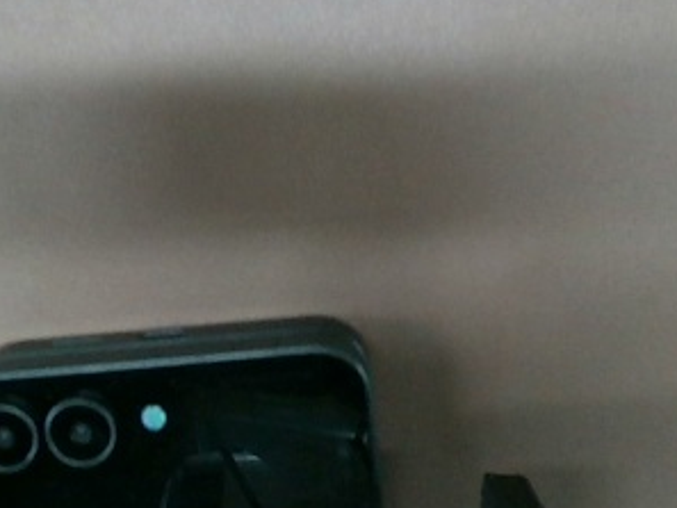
How far are the spot at pixel <30, 203> and the spot at pixel <245, 342> from each other?
(A) 0.082 metres
(B) 0.024 metres
(C) 0.045 metres
(D) 0.013 metres
(C) 0.045 metres
the depth at the spot at pixel <245, 342>?
(A) 0.228 metres
(B) 0.093 metres
(C) 0.145 metres
(C) 0.145 metres
How far is the spot at pixel <283, 254> from me, looking through this camera?
(A) 0.225 metres
(B) 0.329 metres
(C) 0.154 metres
(C) 0.154 metres
Now find how far the spot at pixel <290, 17> is from the spot at pixel <504, 338>.
(A) 0.471 metres
(B) 0.129 metres
(C) 0.246 metres
(D) 0.067 metres
(D) 0.067 metres
How far away from the viewer does the spot at pixel <504, 338> sit?
(A) 0.075 metres
(B) 0.160 metres
(B) 0.160 metres
Find the depth of the spot at pixel <242, 313>.
(A) 0.324 metres
(B) 0.157 metres
(B) 0.157 metres
How far off is the spot at pixel <242, 313> from the spot at pixel <1, 226>?
(A) 0.122 metres
(B) 0.074 metres
(C) 0.045 metres
(D) 0.027 metres
(C) 0.045 metres
